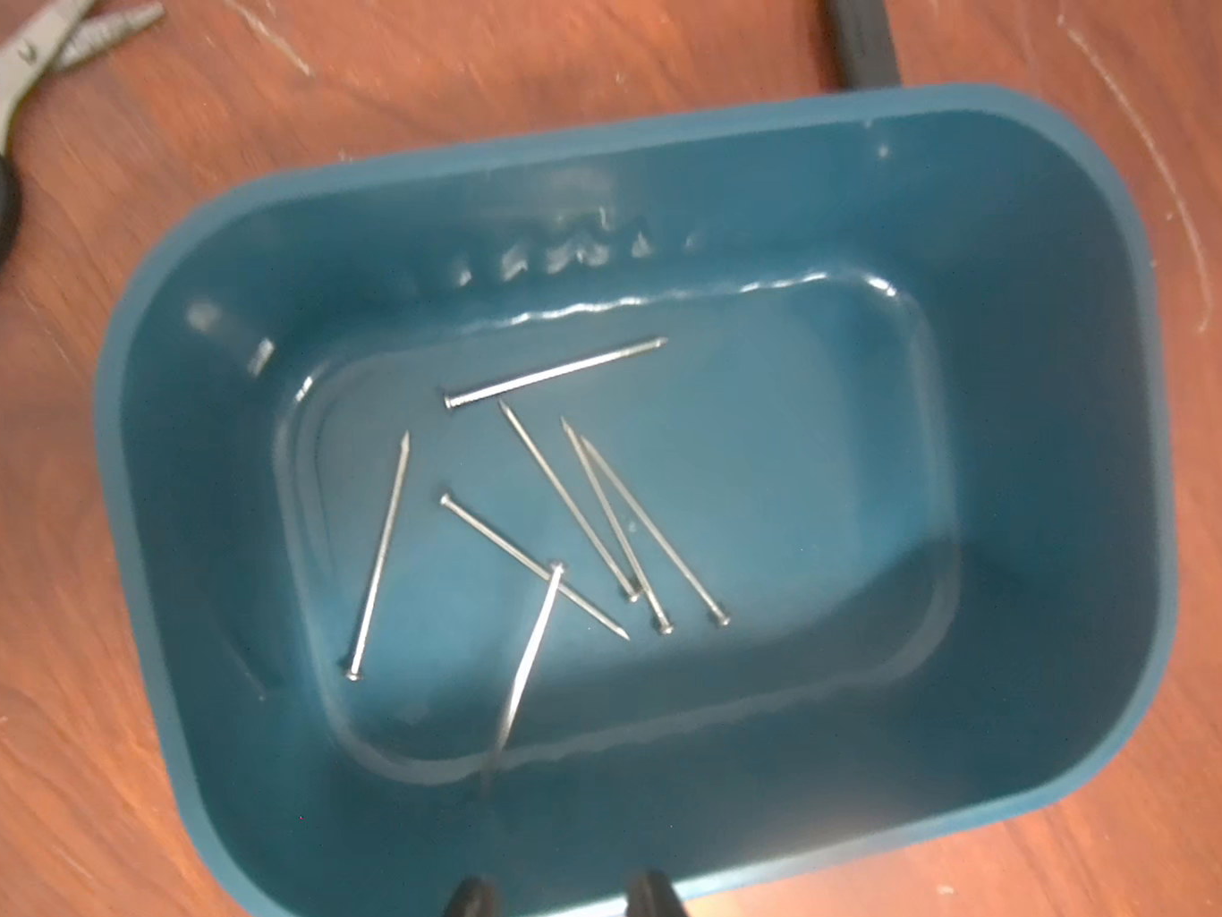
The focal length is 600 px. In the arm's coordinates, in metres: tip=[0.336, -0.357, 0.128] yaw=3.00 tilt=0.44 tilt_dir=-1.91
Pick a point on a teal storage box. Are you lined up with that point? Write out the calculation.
Teal storage box: pixel (1023, 281)
Going straight down, the gripper lands at: (544, 692)
Error right in the image: about 0.133 m
Error up in the image: about 0.115 m
Image right, in the arm's axes = (cos(yaw), sin(yaw)) = (cos(3.00), sin(3.00)) = (-0.990, 0.141)
Image up, in the arm's axes = (-sin(yaw), cos(yaw)) = (-0.141, -0.990)
Move = error right * image right + error up * image up = 0.133 * (-0.990, 0.141) + 0.115 * (-0.141, -0.990) = (-0.148, -0.095) m
Target = tip + move = (0.336, -0.357) + (-0.148, -0.095) = (0.188, -0.452) m
Distance to move = sqrt((-0.148)^2 + (-0.095)^2) = 0.176 m
Lined up (within 0.02 m)? 0.176 >= 0.02, so no
